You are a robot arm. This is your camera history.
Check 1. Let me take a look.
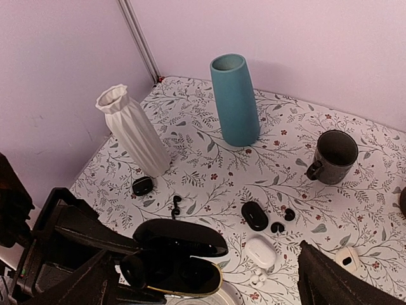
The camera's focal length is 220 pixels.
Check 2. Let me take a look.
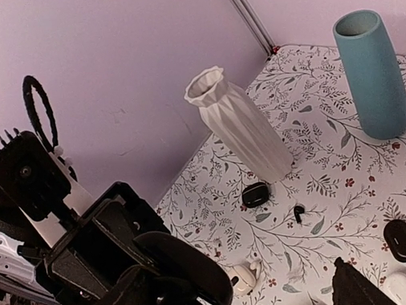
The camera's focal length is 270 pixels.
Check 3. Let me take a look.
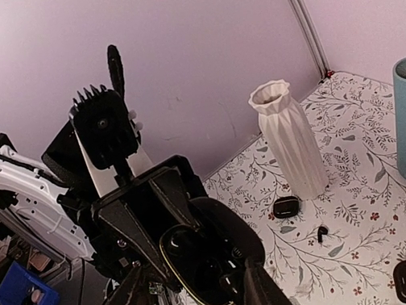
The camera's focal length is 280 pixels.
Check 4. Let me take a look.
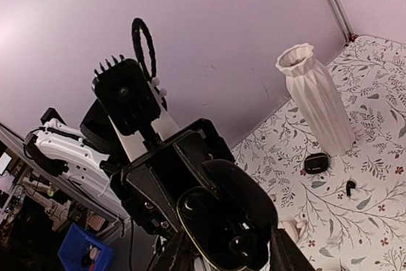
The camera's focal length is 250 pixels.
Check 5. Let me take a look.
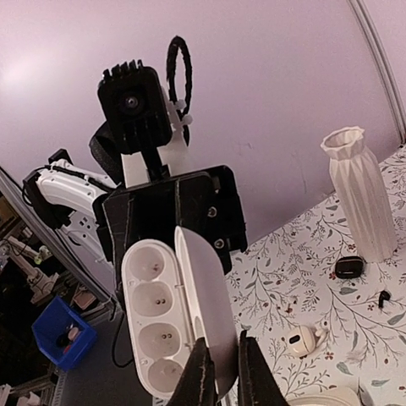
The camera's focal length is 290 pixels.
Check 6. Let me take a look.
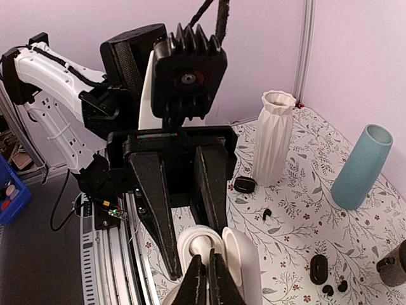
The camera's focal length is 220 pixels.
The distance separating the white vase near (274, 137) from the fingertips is 37.5 cm.
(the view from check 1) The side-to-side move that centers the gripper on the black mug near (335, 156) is 29.4 cm to the right.
